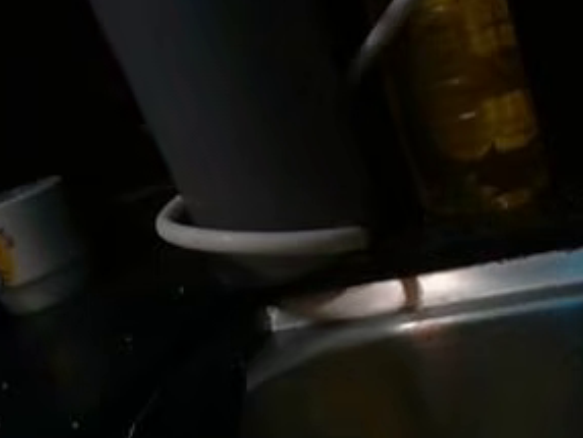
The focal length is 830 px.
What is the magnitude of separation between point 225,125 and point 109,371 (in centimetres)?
13.5

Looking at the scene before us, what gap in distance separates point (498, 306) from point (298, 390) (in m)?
0.111

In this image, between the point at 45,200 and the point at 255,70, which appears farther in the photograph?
the point at 45,200

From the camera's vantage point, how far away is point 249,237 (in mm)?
413

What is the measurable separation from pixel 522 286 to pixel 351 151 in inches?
4.69

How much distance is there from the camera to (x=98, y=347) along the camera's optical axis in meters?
0.449

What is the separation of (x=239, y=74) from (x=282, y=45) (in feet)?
0.085

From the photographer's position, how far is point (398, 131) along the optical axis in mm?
465

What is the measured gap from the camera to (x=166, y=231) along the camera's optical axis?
44.7 cm

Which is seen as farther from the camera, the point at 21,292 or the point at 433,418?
the point at 21,292

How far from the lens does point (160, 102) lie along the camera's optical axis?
443 millimetres

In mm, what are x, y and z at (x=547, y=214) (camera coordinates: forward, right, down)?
(407, 128, -2)

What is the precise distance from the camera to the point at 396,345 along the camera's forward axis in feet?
1.356

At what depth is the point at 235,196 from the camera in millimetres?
438

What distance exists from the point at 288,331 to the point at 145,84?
0.150 m

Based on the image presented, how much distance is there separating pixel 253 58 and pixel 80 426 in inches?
7.59

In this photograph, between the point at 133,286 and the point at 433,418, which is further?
the point at 133,286

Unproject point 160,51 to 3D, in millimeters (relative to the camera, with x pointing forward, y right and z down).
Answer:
(427, -65, -84)

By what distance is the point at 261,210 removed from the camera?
0.436m

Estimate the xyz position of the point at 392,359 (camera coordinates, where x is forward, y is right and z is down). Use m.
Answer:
(0.415, 0.051, 0.072)

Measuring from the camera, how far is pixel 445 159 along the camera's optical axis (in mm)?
452
